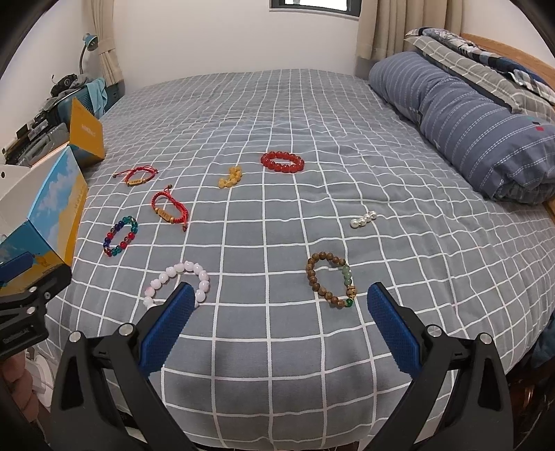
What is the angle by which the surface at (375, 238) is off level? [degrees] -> 0
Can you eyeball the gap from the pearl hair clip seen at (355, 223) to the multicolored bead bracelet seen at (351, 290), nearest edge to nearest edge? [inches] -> 2.2
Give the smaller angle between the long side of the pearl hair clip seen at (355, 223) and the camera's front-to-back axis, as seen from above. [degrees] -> 62
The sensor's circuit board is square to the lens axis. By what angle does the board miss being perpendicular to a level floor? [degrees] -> 47
